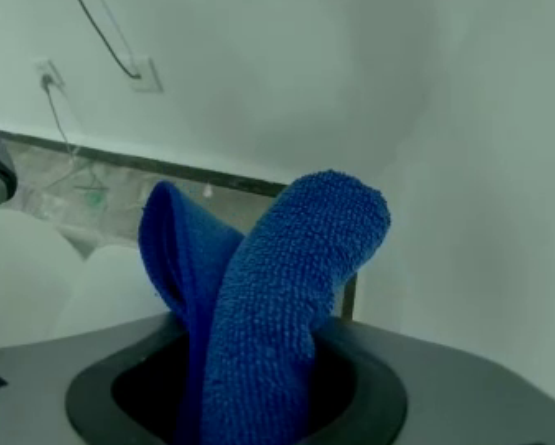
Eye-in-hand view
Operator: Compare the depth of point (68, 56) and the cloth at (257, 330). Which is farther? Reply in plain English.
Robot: Looks like point (68, 56).
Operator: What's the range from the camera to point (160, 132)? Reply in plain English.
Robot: I'd estimate 635 millimeters.
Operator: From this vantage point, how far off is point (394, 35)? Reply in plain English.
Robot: Approximately 318 millimeters.
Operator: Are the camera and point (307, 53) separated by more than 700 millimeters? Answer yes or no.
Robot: No.
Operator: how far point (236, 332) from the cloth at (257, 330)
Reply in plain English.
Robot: Somewhere around 6 millimeters.
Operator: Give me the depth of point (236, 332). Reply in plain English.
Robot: The depth is 69 millimeters.
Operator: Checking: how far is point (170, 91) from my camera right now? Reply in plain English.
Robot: I'd estimate 494 millimeters.
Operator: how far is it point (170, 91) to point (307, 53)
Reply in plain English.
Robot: I get 328 millimeters.
